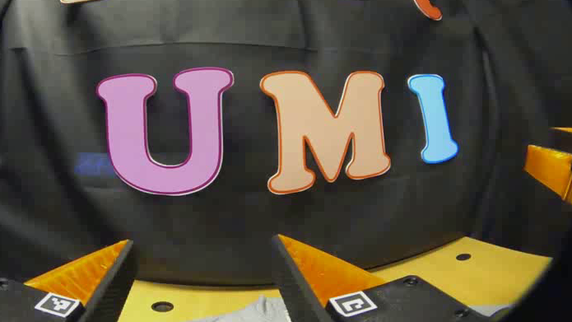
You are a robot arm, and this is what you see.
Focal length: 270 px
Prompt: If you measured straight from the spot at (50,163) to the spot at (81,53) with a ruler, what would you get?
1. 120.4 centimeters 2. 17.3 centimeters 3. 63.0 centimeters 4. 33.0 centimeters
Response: 4. 33.0 centimeters

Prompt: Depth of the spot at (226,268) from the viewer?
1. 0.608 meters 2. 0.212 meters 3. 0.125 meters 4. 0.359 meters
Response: 1. 0.608 meters

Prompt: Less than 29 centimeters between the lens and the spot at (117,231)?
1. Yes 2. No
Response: 2. No

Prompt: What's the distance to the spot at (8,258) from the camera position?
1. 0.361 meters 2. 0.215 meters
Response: 1. 0.361 meters

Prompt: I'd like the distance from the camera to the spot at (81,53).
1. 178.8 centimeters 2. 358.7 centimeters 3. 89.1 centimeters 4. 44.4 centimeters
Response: 4. 44.4 centimeters

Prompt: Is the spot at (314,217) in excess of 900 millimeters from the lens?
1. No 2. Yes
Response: 1. No

